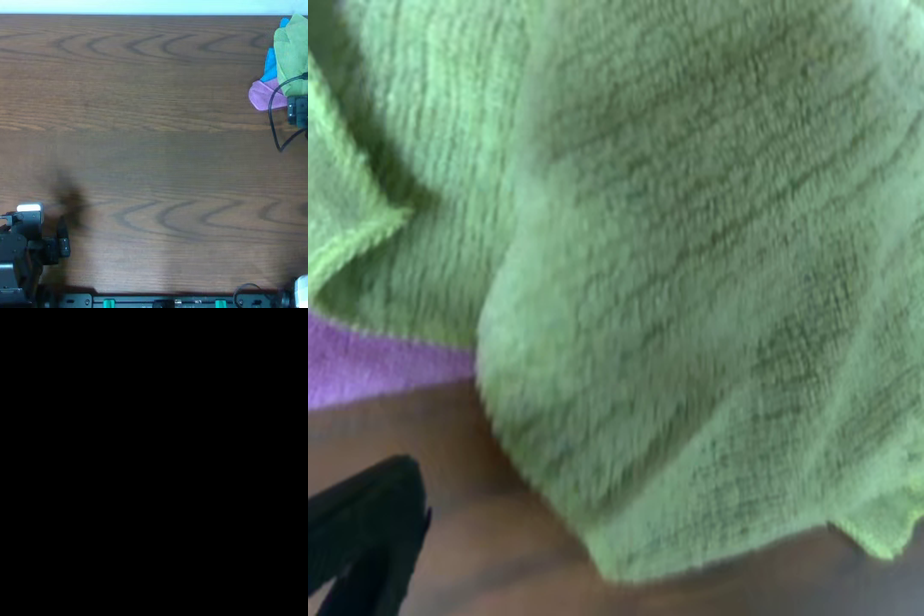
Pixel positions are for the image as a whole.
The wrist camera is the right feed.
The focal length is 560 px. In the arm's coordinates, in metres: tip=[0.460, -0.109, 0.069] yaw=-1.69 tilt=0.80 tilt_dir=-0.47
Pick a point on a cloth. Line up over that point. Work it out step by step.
Cloth: pixel (739, 257)
Going straight down, the gripper lands at: (595, 498)
Gap right in the image ≈ 0.012 m
Gap up in the image ≈ 0.047 m
Image right, in the arm's axes = (cos(yaw), sin(yaw)) = (cos(-1.69), sin(-1.69)) = (-0.119, -0.993)
Image up, in the arm's axes = (-sin(yaw), cos(yaw)) = (0.993, -0.119)
Move = gap right × image right + gap up × image up = 0.012 × (-0.119, -0.993) + 0.047 × (0.993, -0.119) = (0.045, -0.018) m
Goal = tip + move = (0.460, -0.109) + (0.045, -0.018) = (0.505, -0.127) m
Length of the move = √(0.045² + (-0.018)²) = 0.048 m
Lined up already (within 0.02 m)? 0.048 ≥ 0.02, so no
